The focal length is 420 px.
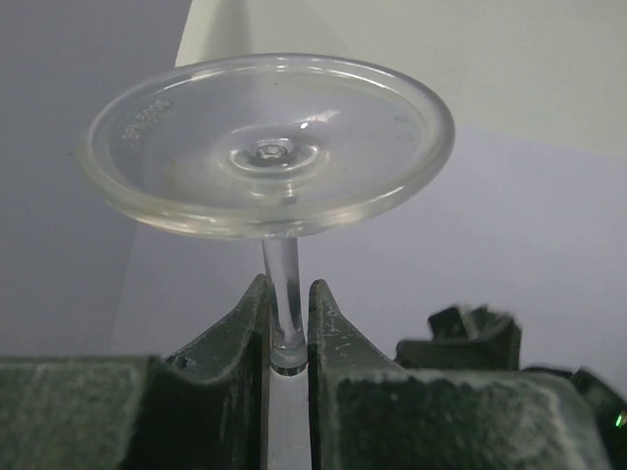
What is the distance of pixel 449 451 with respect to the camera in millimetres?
30

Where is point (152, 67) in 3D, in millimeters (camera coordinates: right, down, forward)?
(-303, -316, 793)

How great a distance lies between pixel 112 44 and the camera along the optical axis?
704 mm

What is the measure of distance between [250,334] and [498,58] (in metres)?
0.813

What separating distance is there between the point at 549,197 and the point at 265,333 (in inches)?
27.36

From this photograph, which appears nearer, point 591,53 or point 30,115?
point 30,115

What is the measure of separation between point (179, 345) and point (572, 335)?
68.2cm

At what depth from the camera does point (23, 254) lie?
2.137 ft

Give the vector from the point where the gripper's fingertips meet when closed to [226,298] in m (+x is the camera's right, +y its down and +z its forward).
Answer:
(-0.156, 0.100, 0.643)

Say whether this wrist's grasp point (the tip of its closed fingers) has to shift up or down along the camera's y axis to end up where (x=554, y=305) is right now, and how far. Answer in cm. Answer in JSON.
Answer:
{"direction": "down", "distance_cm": 9.1}

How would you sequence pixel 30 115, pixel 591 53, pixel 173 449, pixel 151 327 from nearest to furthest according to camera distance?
pixel 173 449
pixel 30 115
pixel 591 53
pixel 151 327

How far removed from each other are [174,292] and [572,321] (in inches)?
27.33

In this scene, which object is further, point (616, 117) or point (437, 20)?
point (437, 20)

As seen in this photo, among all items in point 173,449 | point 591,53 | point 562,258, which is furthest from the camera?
point 591,53

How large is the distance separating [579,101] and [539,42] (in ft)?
0.414

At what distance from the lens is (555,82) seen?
2.370ft

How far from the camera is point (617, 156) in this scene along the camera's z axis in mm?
676

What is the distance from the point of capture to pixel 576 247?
655 mm

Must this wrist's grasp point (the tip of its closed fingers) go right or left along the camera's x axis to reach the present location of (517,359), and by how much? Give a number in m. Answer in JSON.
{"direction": "right", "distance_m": 0.157}

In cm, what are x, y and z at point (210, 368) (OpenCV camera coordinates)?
(-1.8, 2.3, 7.3)

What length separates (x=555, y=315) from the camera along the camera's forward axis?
65.2 cm

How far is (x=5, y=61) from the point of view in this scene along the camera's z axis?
1.837 ft

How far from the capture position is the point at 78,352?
79.8 cm

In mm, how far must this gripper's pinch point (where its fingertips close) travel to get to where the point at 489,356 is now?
213

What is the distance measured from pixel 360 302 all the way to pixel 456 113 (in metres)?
0.379

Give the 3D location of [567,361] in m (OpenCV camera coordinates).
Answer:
(0.390, 0.195, 0.642)
